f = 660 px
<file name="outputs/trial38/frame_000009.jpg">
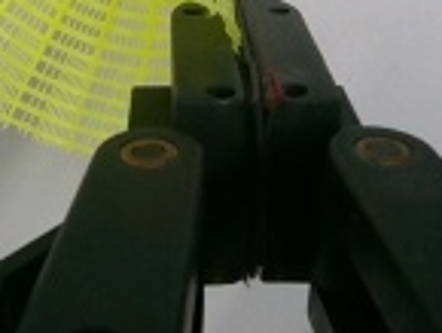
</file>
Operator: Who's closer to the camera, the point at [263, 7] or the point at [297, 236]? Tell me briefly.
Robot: The point at [297, 236] is nearer the lens.
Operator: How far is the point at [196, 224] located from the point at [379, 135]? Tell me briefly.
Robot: Best guess: 0.029 metres.
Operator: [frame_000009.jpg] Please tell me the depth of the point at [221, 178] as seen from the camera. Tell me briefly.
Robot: It's about 0.088 metres away.
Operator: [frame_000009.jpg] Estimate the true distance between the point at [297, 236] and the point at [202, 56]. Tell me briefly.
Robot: Approximately 0.029 metres.
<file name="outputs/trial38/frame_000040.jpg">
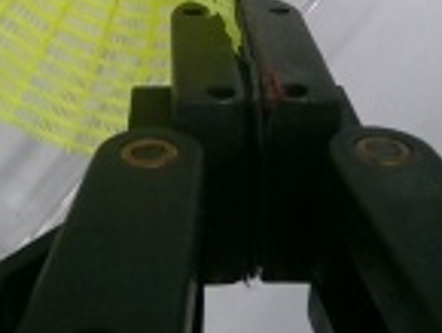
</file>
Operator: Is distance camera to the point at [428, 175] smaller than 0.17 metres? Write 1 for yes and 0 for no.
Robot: 1
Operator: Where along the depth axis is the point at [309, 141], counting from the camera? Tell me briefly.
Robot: It's about 0.087 metres away.
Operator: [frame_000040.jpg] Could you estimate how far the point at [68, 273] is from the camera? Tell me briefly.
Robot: The point at [68, 273] sits about 0.061 metres away.
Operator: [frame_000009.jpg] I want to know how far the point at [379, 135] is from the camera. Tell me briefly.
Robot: Approximately 0.084 metres.
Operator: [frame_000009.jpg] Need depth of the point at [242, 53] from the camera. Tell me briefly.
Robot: Roughly 0.102 metres from the viewpoint.
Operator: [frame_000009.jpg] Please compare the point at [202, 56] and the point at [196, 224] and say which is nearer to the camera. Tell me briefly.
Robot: Looks like the point at [196, 224].
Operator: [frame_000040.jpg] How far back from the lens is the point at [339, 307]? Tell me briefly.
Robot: Its depth is about 0.085 metres.
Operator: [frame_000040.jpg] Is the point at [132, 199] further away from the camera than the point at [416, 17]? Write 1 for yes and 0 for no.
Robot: 0
